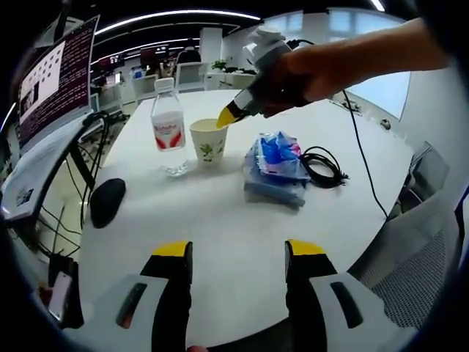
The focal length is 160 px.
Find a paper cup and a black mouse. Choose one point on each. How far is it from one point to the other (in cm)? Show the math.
Paper cup: at (209, 138), depth: about 25.8 cm
Black mouse: at (110, 202), depth: about 19.0 cm
Offset in the image plane: about 19.7 cm
Depth offset = 25.8 - 19.0 = 6.8 cm
Straight-line distance = sqrt(offset in the image plane^2 + depth offset^2) = sqrt(19.7^2 + 6.8^2) = 20.8 cm
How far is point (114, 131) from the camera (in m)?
2.048
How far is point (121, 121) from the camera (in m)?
2.217
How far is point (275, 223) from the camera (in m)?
0.215
